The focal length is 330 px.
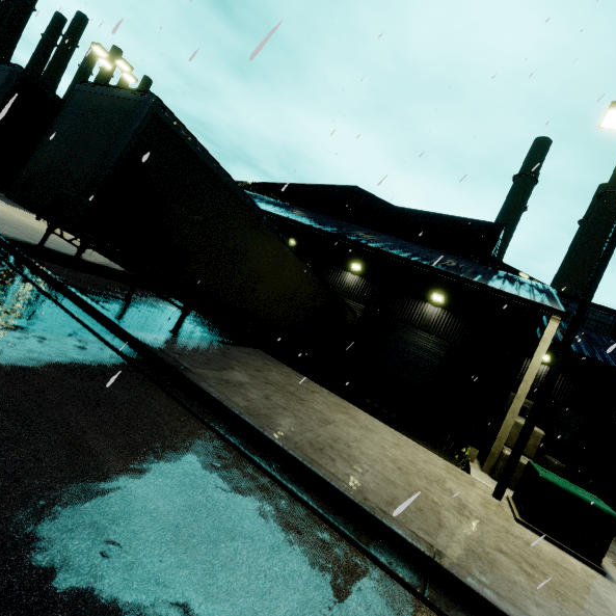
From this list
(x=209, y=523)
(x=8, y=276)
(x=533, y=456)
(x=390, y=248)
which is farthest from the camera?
(x=390, y=248)

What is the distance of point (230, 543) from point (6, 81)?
430 inches

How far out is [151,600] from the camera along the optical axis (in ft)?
8.11

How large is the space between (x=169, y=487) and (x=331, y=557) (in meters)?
1.94

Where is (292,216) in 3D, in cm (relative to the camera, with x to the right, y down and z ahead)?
(-75, -455, 1633)

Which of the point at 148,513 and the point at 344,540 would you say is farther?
the point at 344,540

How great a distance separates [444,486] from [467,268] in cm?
1021

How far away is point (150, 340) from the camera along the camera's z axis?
7283mm

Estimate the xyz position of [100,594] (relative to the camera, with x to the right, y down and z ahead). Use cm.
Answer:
(-142, 196, 236)

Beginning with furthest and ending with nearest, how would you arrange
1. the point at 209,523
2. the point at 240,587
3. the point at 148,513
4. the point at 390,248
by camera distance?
the point at 390,248
the point at 209,523
the point at 148,513
the point at 240,587

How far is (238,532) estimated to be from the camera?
137 inches

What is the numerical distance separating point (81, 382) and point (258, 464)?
2810mm

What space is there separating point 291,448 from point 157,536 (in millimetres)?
2488

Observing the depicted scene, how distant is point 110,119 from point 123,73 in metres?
17.8

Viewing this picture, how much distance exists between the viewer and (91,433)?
392cm

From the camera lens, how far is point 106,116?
613 centimetres

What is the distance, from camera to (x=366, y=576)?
12.2 ft

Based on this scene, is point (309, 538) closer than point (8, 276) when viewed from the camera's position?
Yes

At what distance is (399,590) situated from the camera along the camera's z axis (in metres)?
3.74

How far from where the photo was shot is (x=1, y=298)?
6.49m

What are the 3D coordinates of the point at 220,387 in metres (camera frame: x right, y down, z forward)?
(-1.66, 1.52, 6.45)

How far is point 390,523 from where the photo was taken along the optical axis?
443cm

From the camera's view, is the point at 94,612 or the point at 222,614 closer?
the point at 94,612
